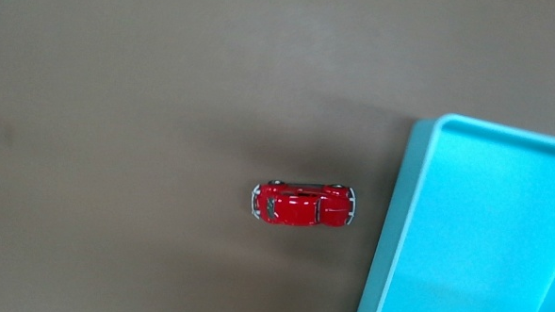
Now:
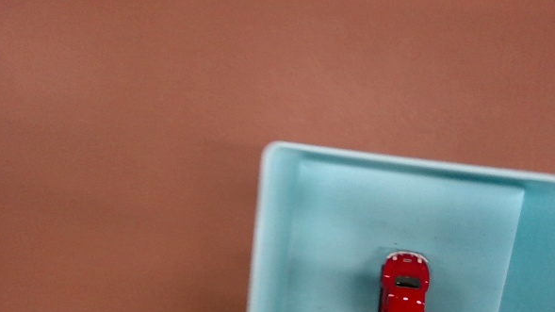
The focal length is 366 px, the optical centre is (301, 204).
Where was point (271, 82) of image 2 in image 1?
[400, 40]
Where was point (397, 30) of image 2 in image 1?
[533, 4]
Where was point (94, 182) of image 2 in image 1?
[187, 124]
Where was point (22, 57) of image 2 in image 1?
out of view
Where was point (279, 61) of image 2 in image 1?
[411, 19]
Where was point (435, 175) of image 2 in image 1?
[537, 149]
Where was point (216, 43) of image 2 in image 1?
out of view
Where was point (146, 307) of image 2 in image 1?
[232, 255]
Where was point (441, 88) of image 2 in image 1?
out of view
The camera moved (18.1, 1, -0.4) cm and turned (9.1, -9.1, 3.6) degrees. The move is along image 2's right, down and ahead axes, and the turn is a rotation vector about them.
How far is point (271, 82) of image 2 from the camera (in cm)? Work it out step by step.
Same point in image 1: (400, 40)
Lens distortion: small
Corrected for the turn = (400, 40) rotated by (-9.1, 9.1, -3.6) degrees = (449, 91)
Parallax in x = 449 − 271 = 178 px
Pixels from centre = 449 − 301 = 148 px
Depth = (focal length × move right − pixels from centre × move ahead) / parallax = (366 × 18.1 − 148 × (-0.4)) / 178 = (6624.6 − (-59.2)) / 178 = 6683.8 / 178 = 37.5 cm
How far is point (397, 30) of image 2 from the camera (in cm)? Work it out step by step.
Same point in image 1: (533, 4)
Lens distortion: small
Corrected for the turn = (533, 4) rotated by (-9.1, 9.1, -3.6) degrees = (589, 40)
Parallax in x = 589 − 397 = 192 px
Pixels from centre = 589 − 301 = 288 px
Depth = (focal length × move right − pixels from centre × move ahead) / parallax = (366 × 18.1 − 288 × (-0.4)) / 192 = (6624.6 − (-115.2)) / 192 = 6739.8 / 192 = 35.1 cm
